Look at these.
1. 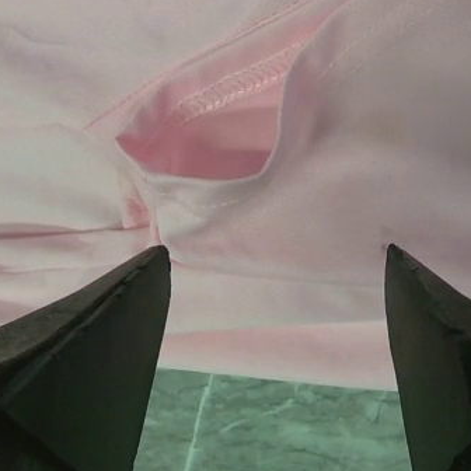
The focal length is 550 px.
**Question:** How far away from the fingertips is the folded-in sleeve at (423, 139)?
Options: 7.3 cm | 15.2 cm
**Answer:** 7.3 cm

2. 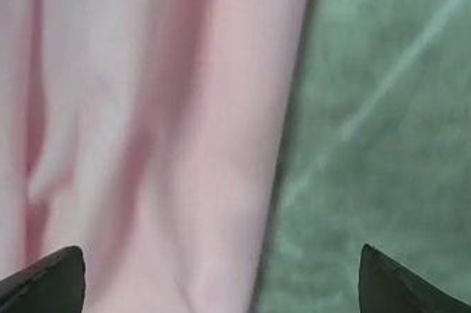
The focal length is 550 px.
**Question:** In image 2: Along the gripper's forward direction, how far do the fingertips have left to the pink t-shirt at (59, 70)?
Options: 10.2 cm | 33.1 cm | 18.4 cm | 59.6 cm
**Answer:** 10.2 cm

